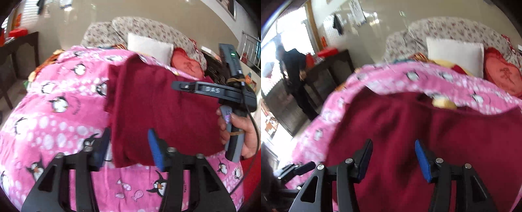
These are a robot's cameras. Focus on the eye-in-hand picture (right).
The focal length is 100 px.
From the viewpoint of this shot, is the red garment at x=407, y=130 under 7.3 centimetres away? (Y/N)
N
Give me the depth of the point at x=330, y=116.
That's 30.2 centimetres.
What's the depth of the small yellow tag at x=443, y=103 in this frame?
Maybe 14.2 centimetres.
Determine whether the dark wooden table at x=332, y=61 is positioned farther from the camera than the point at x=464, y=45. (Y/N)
Y
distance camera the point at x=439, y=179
About 5.3 centimetres.
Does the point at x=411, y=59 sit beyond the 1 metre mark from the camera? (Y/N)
N
